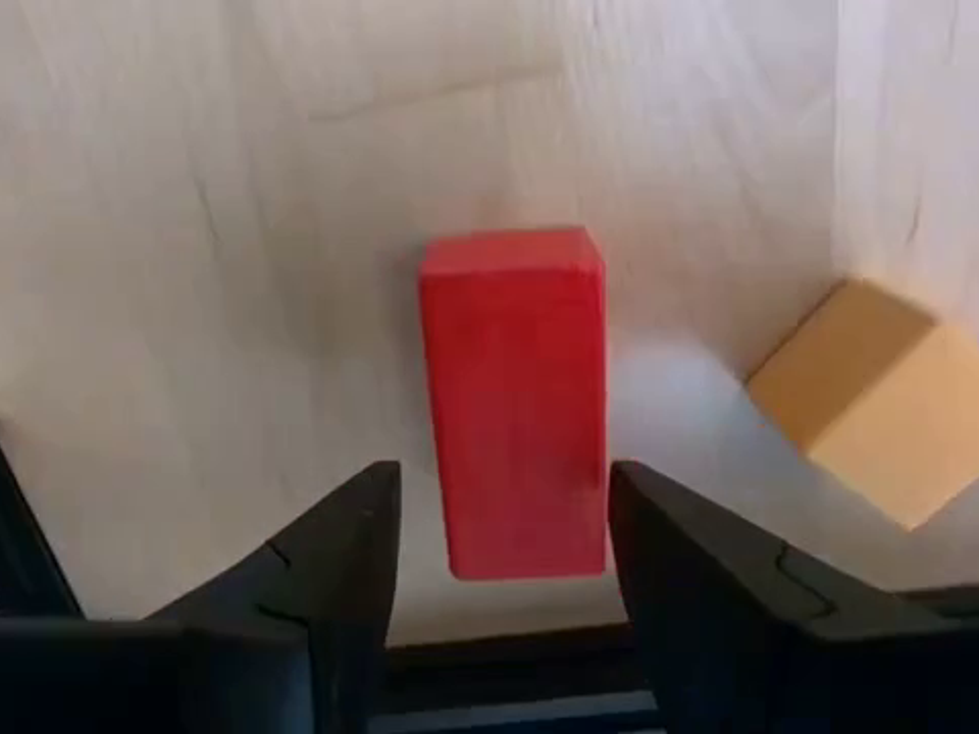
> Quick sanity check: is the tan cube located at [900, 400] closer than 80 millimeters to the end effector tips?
Yes
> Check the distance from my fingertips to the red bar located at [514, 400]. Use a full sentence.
The red bar located at [514, 400] is located 1.4 centimeters from the end effector's fingertips.
